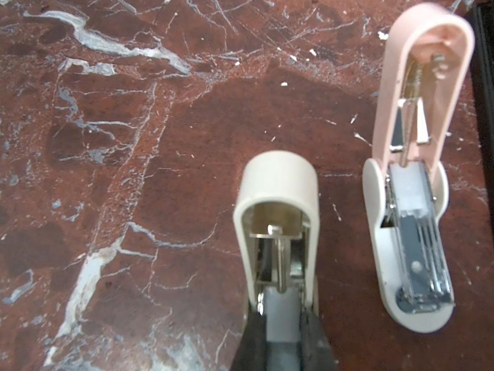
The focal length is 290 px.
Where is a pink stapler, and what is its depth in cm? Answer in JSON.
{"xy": [430, 45], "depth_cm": 9.0}
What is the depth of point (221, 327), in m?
0.126
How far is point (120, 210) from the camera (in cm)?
14.6
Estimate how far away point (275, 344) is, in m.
0.085
